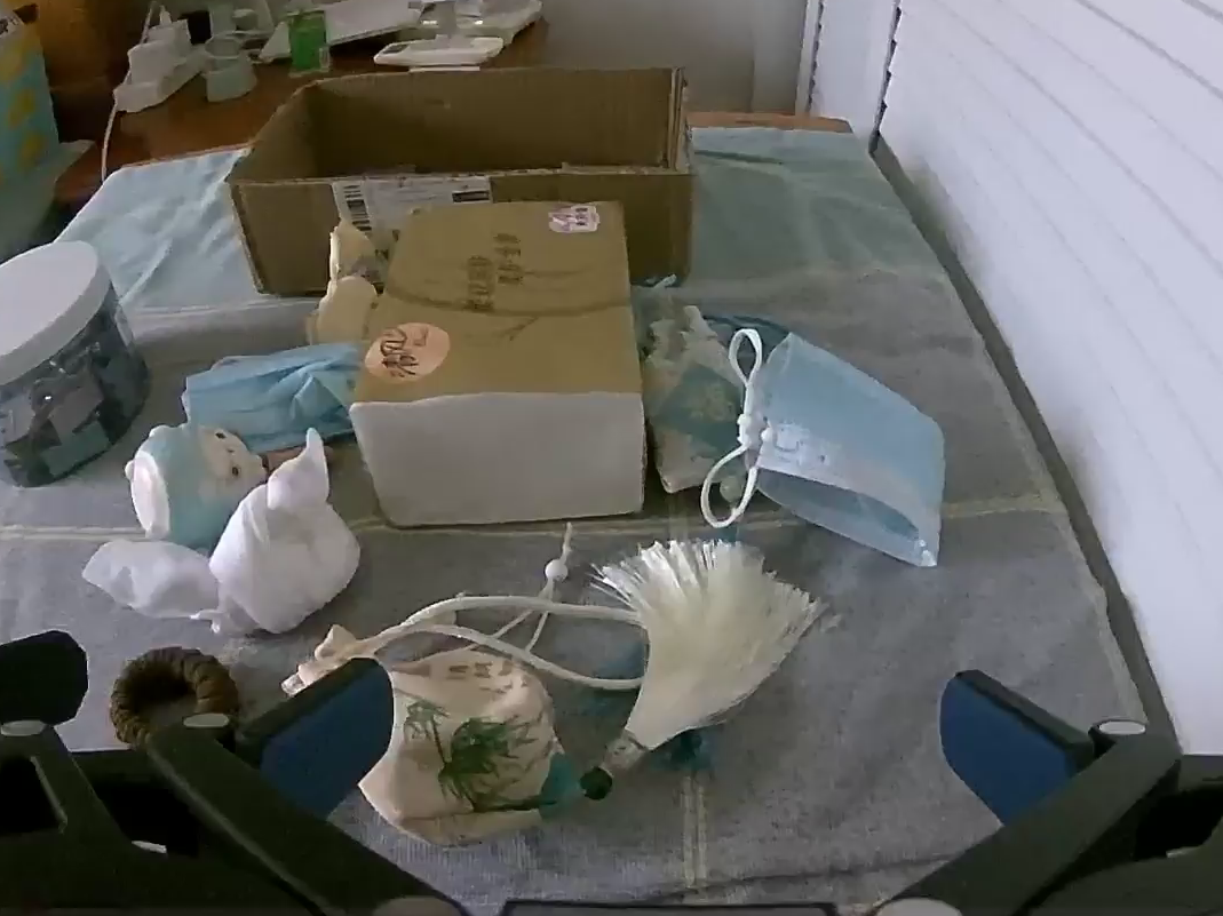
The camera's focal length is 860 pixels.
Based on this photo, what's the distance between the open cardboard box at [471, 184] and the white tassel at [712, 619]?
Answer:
22.2 cm.
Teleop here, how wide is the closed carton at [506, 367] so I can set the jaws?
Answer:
9.1 cm.
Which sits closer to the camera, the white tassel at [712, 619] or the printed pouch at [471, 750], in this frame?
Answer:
The printed pouch.
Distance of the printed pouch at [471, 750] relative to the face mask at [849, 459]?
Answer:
14.6 cm.
